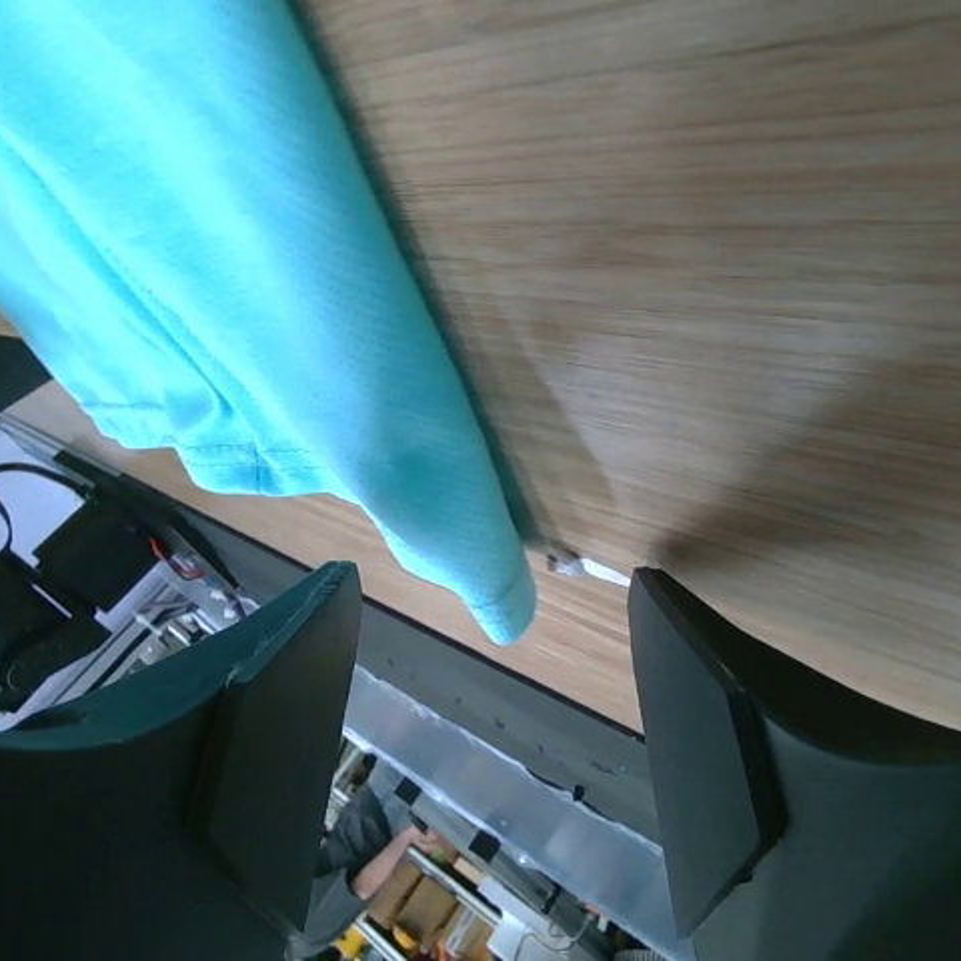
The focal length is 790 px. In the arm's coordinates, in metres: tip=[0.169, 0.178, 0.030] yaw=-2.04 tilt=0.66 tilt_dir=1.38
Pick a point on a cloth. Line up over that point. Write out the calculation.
Cloth: at (145, 179)
Where the gripper would land: (517, 542)
Offset right in the picture ≈ -0.067 m
Offset up in the picture ≈ 0.057 m
Picture right, in the arm's axes = (cos(yaw), sin(yaw)) = (cos(-2.04), sin(-2.04)) = (-0.452, -0.892)
Picture up, in the arm's axes = (-sin(yaw), cos(yaw)) = (0.892, -0.452)
Move = offset right × picture right + offset up × picture up = -0.067 × (-0.452, -0.892) + 0.057 × (0.892, -0.452) = (0.081, 0.034) m
Target = tip + move = (0.169, 0.178) + (0.081, 0.034) = (0.250, 0.212) m
Distance to move = √(0.081² + 0.034²) = 0.088 m
Lined up before the move (within 0.02 m)? 0.088 ≥ 0.02, so no
